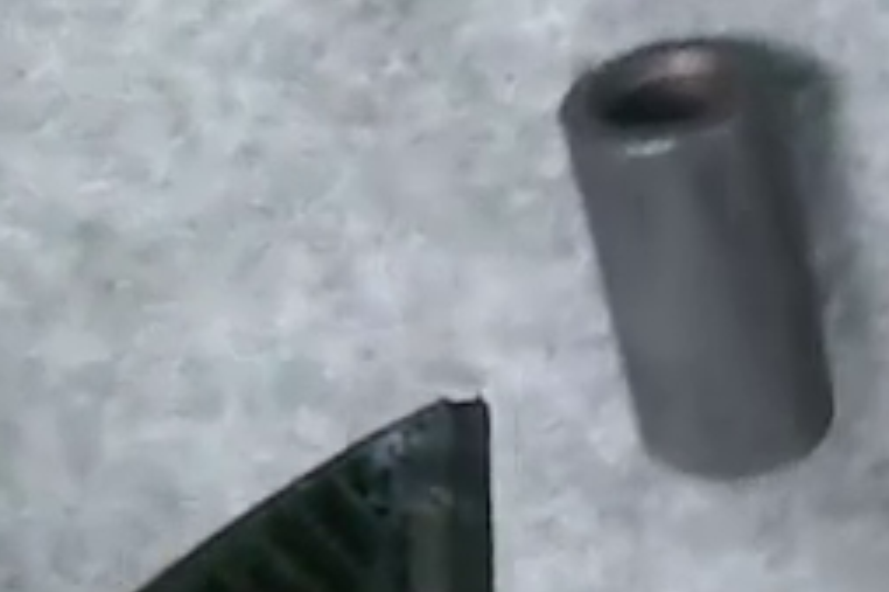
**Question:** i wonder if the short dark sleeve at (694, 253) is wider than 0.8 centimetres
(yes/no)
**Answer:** yes

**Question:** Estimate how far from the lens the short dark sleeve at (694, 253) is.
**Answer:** approximately 133 millimetres

